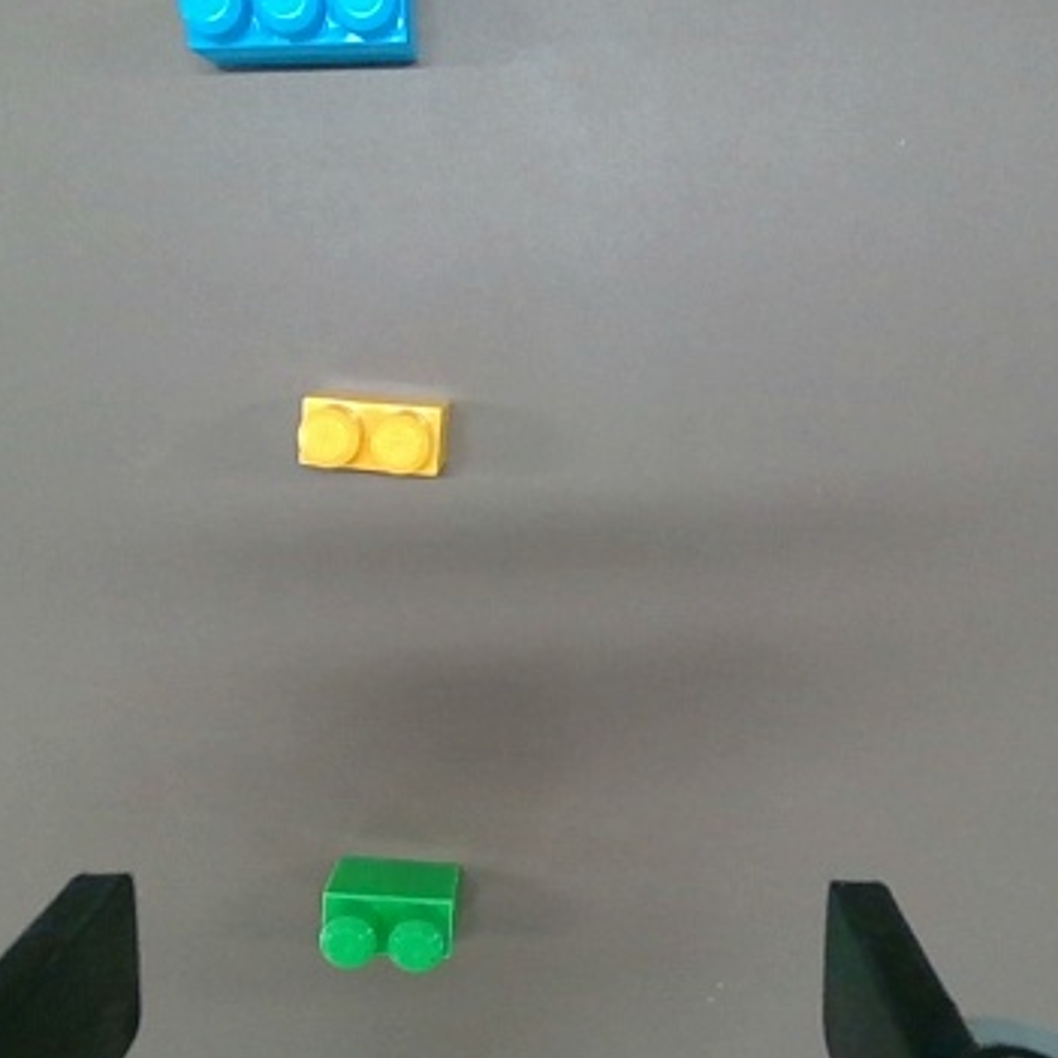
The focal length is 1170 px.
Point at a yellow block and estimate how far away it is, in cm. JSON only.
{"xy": [348, 435], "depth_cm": 51.7}
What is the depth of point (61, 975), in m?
0.127
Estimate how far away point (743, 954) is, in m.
0.604
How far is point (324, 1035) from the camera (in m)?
0.611
